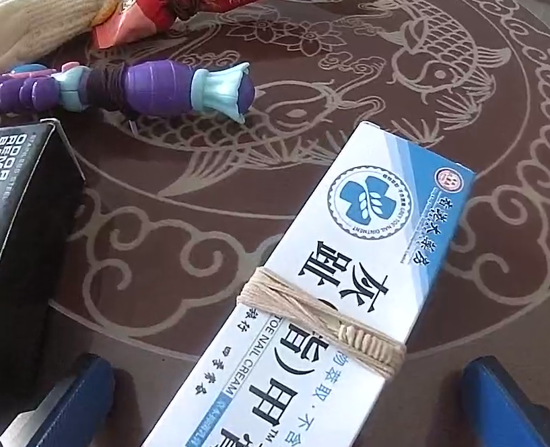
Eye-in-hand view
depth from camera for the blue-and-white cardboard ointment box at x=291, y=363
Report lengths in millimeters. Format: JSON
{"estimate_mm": 90}

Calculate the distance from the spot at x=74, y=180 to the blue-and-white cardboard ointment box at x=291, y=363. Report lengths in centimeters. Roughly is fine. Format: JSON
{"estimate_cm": 10}

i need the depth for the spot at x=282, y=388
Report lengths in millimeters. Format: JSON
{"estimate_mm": 87}

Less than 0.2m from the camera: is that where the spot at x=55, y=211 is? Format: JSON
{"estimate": true}

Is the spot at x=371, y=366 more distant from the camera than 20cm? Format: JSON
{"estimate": false}

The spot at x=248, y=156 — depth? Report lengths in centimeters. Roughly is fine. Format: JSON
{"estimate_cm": 15}

